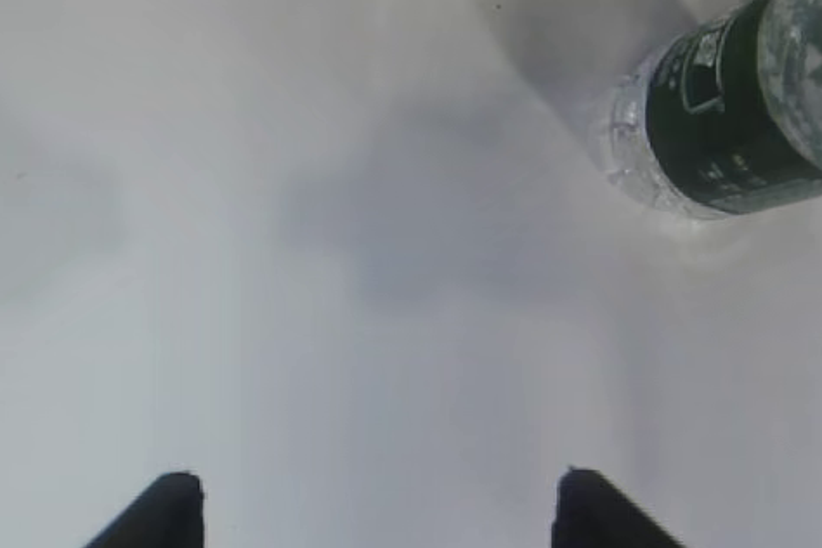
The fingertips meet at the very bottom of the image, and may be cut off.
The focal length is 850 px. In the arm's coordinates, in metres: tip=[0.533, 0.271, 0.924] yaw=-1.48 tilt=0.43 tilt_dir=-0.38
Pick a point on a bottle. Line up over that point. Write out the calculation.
Bottle: at (786, 103)
Where the gripper would land: (281, 419)
Gap right in the image ≈ 0.103 m
Gap up in the image ≈ 0.079 m
Image right, in the arm's axes = (cos(yaw), sin(yaw)) = (cos(-1.48), sin(-1.48)) = (0.091, -0.996)
Image up, in the arm's axes = (-sin(yaw), cos(yaw)) = (0.996, 0.091)
Move = gap right * image right + gap up * image up = 0.103 * (0.091, -0.996) + 0.079 * (0.996, 0.091) = (0.088, -0.095) m
New position = tip + move = (0.533, 0.271) + (0.088, -0.095) = (0.621, 0.176) m
Distance to move = sqrt(0.088^2 + (-0.095)^2) = 0.129 m
Lined up before moving (within 0.02 m)? 0.129 >= 0.02, so no
